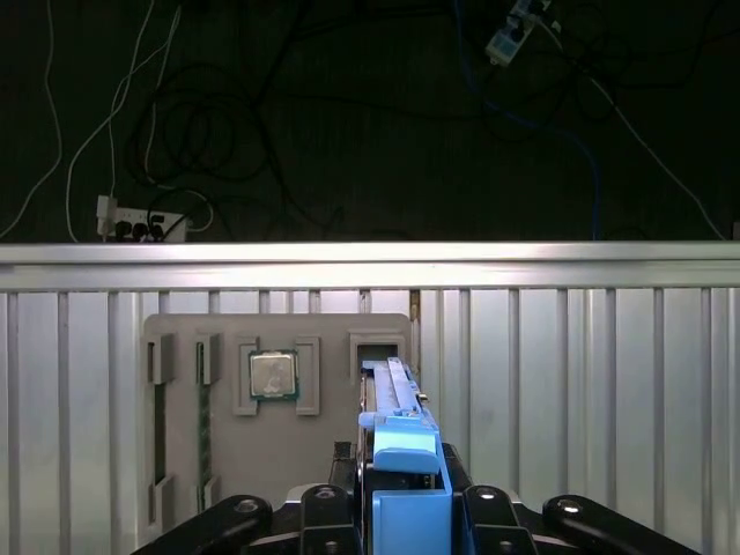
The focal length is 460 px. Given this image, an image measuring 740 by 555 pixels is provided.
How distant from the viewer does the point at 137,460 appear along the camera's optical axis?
361mm

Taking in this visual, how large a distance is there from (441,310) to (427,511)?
255 mm

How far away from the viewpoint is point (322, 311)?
1.188 feet

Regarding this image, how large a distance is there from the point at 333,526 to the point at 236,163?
47.26 inches

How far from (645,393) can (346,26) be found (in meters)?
1.16

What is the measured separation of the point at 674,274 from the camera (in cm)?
37.0

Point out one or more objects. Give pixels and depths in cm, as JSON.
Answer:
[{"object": "grey tray", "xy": [337, 405], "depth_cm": 35.4}, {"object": "ribbed metal tabletop", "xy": [578, 383], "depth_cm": 37.0}, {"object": "square chip", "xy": [275, 376], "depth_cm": 34.2}, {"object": "power strip", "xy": [140, 220], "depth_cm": 116.4}]

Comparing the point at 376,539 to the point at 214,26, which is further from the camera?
the point at 214,26

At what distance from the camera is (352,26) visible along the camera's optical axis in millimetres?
1192

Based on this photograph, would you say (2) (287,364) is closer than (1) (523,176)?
Yes

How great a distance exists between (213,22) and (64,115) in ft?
1.51

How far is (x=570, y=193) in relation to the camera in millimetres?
1220

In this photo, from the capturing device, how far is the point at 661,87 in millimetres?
1218

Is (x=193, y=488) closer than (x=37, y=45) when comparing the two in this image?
Yes

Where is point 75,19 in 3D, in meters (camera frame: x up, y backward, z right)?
(0.693, -1.185, -0.771)

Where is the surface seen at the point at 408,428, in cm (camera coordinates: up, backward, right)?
(-4.5, -14.1, 1.2)

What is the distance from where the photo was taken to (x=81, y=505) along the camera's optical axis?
0.36m

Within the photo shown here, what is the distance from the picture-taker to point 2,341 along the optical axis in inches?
14.06
